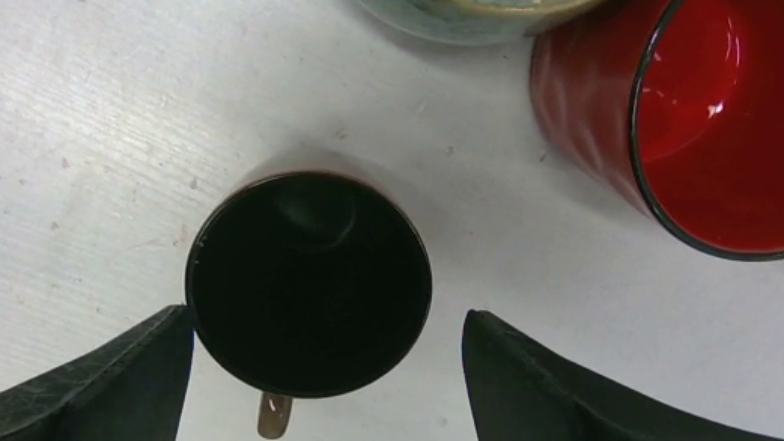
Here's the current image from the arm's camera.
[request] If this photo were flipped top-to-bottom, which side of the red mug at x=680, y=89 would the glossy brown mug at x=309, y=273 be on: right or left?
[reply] left
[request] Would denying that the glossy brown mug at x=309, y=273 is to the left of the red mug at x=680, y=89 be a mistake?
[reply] yes
